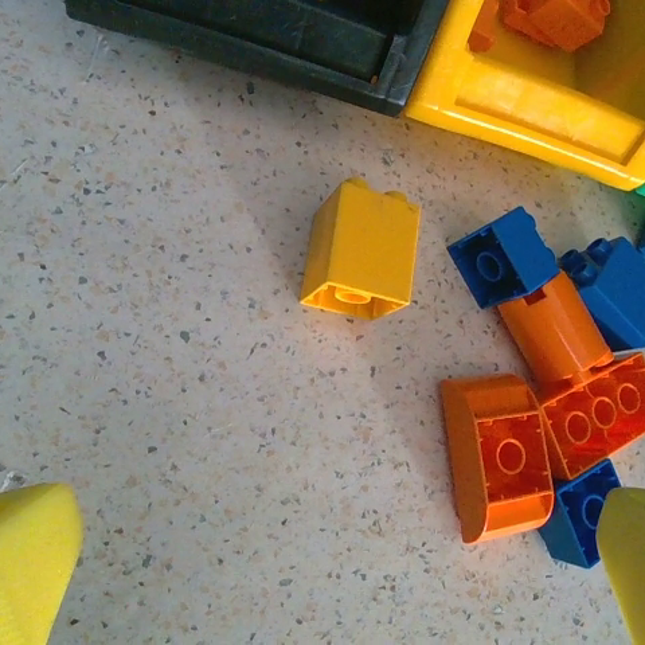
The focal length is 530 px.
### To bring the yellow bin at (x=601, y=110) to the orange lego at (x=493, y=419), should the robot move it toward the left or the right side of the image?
left

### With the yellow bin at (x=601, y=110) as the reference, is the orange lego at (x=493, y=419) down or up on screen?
down

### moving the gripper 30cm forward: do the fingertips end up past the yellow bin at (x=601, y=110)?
yes

